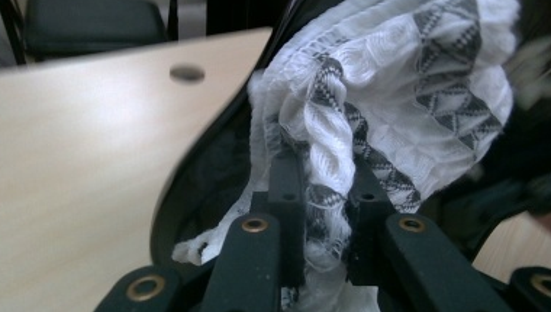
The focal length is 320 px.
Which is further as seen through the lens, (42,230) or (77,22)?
(77,22)

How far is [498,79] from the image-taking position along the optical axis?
92mm

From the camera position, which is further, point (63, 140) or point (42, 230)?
point (63, 140)

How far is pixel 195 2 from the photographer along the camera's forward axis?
5.367 ft

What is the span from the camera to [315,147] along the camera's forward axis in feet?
0.29

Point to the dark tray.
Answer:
(205, 174)

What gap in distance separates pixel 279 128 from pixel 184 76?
1.283 feet

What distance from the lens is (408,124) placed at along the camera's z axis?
3.94 inches

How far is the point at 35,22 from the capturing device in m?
0.92

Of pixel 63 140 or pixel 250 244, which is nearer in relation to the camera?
pixel 250 244

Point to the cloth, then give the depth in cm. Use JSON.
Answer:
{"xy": [384, 76], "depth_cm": 9.1}

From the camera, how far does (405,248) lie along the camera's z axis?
62 millimetres

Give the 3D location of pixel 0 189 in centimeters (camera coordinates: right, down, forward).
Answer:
(-23.1, 2.8, 27.1)

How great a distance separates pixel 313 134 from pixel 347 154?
11mm

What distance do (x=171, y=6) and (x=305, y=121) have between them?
1.09 m

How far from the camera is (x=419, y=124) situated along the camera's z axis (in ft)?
0.33

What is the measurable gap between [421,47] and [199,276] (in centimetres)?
8.2

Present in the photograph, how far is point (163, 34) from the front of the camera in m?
1.04

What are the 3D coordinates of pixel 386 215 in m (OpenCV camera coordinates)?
(0.027, 0.015, 0.077)
